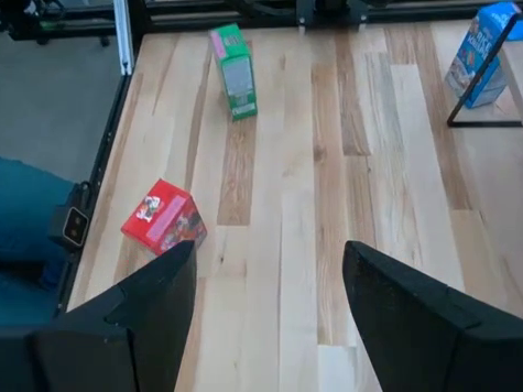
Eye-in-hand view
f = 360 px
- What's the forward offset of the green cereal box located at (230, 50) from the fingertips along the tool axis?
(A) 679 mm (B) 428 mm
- (B) 428 mm
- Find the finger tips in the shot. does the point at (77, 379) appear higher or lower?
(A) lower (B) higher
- (A) lower
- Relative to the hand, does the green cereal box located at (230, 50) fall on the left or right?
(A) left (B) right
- (A) left
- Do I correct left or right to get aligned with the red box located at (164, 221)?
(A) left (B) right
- (A) left
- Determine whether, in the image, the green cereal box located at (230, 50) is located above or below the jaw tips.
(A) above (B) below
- (A) above
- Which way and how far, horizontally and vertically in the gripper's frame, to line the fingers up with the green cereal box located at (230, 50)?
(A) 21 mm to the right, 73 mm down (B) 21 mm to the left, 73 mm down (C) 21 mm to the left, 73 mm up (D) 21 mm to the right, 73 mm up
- (C) 21 mm to the left, 73 mm up
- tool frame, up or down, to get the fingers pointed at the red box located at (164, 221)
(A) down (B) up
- (A) down
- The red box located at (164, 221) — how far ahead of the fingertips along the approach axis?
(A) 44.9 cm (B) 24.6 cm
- (B) 24.6 cm
